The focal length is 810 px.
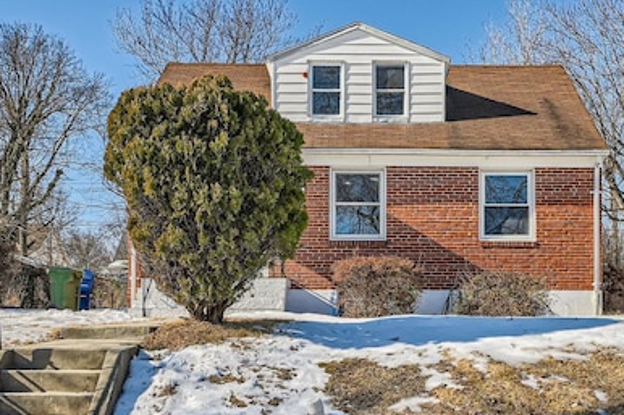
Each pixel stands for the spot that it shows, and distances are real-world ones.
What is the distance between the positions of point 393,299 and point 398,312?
0.24 meters

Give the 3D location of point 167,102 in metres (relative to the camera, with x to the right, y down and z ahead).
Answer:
(-1.64, -1.19, 9.43)

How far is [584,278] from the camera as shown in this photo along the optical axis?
15.5m

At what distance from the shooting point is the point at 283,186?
953 centimetres

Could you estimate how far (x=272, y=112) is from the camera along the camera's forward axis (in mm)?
9789

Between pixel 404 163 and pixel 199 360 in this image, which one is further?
pixel 404 163

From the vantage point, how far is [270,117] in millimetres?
9589

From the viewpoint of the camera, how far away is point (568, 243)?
15.6m

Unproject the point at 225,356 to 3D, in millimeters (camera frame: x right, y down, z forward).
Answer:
(-911, 1570, 8521)

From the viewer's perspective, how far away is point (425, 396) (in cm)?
773

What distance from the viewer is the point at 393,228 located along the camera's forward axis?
51.8 ft

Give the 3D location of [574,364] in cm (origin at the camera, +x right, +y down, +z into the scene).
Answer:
(279, 166, 834)

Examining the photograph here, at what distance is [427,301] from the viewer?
50.8 ft

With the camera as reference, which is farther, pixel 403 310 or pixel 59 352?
pixel 403 310

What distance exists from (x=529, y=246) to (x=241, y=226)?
8201mm

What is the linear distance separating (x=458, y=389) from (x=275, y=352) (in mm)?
2063

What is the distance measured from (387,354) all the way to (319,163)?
7622 millimetres

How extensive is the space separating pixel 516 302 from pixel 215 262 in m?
6.30

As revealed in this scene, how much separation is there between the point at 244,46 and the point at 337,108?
19.3m

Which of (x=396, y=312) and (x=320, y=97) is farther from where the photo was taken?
(x=320, y=97)

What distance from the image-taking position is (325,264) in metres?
15.7

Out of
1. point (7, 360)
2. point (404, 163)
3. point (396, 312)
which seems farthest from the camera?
point (404, 163)

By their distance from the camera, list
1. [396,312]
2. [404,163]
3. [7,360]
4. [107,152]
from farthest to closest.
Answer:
[404,163] → [396,312] → [107,152] → [7,360]
